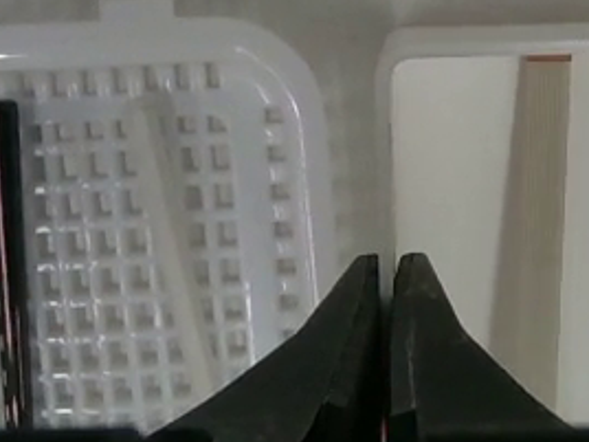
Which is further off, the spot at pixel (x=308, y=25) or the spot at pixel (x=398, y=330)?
The spot at pixel (x=308, y=25)

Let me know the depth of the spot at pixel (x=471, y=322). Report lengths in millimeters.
228 mm

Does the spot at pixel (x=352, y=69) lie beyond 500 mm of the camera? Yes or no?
No

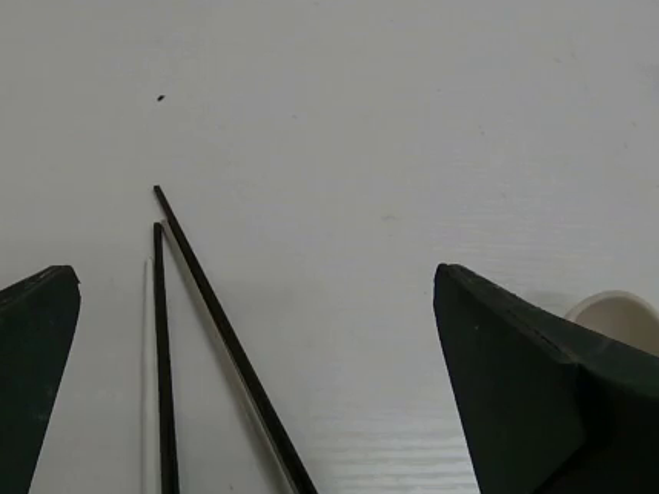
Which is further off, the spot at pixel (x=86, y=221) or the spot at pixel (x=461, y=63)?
The spot at pixel (x=461, y=63)

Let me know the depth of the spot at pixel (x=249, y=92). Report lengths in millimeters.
322 mm

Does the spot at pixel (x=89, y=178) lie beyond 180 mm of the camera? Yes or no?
Yes

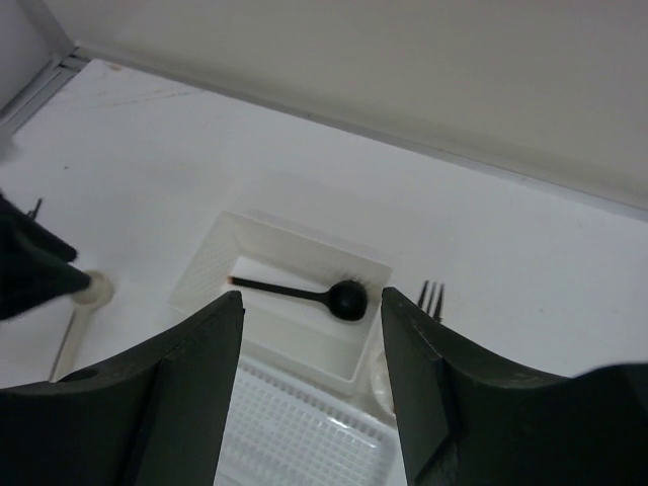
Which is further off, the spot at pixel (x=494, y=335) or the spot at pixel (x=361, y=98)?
The spot at pixel (x=361, y=98)

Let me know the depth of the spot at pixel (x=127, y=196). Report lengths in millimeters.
576 mm

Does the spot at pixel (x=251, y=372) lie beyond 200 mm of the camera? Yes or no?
Yes

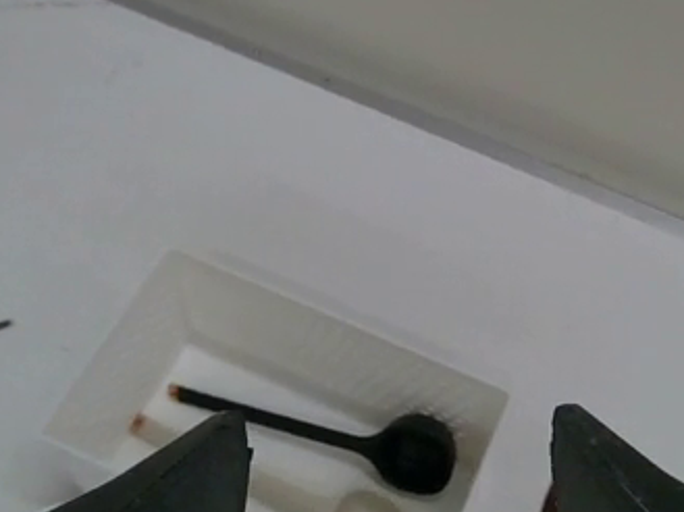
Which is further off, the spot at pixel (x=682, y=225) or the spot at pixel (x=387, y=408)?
The spot at pixel (x=682, y=225)

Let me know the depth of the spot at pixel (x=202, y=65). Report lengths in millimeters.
661 mm

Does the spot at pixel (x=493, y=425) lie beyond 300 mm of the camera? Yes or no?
Yes

